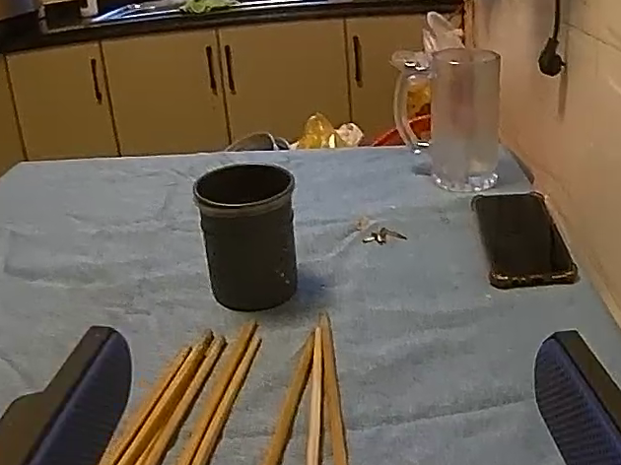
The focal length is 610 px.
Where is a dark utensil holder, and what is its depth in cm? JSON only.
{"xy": [244, 231], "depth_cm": 45.8}
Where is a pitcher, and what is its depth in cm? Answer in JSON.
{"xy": [463, 151], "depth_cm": 66.4}
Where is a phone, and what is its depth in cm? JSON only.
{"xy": [523, 244], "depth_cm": 54.0}
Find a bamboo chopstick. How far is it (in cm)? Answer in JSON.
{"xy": [305, 360], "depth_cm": 42.0}
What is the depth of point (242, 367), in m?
0.415
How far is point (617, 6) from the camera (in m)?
0.642
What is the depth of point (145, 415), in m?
0.365
